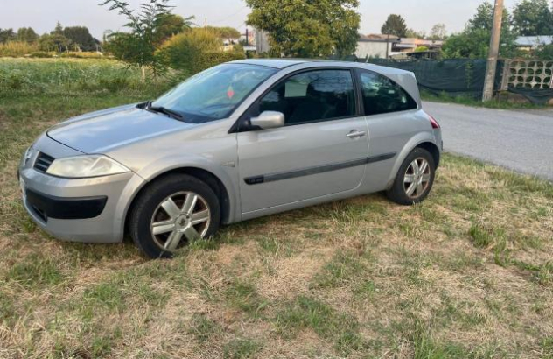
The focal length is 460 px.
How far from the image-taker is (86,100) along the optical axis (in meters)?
11.4

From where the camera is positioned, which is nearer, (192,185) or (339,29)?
(192,185)

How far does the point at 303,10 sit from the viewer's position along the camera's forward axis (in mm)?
28844

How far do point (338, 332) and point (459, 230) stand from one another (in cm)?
212

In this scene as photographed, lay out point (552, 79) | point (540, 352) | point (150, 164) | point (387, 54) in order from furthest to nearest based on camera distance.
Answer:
point (387, 54) > point (552, 79) > point (150, 164) > point (540, 352)

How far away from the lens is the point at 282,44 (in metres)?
29.7

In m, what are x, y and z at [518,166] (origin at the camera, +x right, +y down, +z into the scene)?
(3.64, -0.19, 6.93)

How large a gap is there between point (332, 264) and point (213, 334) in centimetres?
115

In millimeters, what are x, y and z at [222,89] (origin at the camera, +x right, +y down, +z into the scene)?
(-466, -776, 3992)

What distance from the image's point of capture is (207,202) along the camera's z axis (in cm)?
346

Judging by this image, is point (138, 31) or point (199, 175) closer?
point (199, 175)

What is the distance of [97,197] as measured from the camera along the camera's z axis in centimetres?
305

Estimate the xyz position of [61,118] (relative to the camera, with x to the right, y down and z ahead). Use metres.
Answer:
(-4.26, -1.21, 9.14)

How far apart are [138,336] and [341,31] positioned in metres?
29.8

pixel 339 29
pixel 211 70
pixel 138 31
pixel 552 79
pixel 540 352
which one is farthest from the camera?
pixel 339 29

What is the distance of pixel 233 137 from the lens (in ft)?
11.5

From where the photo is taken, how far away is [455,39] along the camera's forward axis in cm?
2373

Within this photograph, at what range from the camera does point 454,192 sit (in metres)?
5.40

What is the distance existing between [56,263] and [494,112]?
14.2 m

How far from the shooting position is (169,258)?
3389 millimetres

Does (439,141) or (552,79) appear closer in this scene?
(439,141)

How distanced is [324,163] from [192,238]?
1.29 meters

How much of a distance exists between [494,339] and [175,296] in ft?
6.35
